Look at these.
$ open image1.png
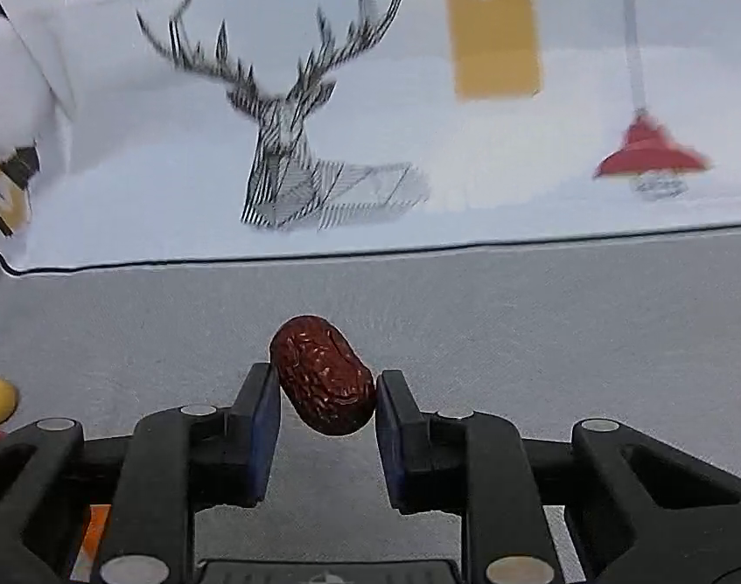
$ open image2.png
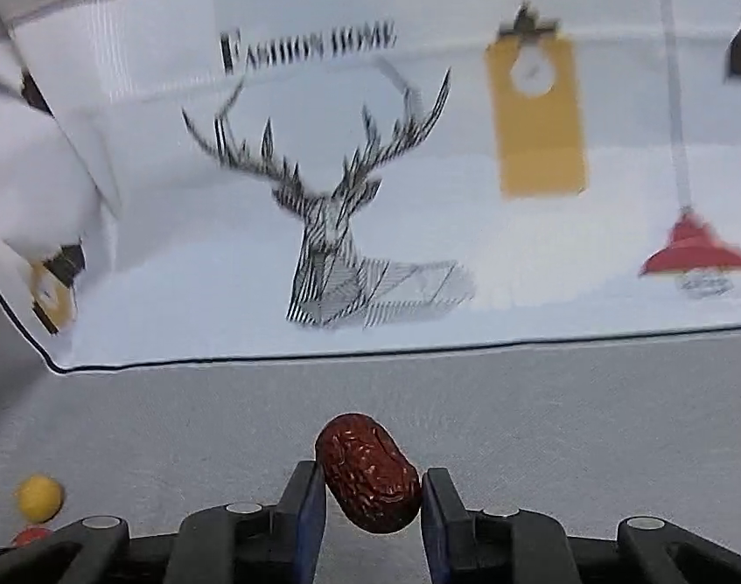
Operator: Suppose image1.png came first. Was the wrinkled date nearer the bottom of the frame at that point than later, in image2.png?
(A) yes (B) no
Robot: B
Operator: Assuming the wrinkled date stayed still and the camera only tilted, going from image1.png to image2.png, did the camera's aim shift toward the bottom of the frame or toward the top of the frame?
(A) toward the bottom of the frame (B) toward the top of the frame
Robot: B
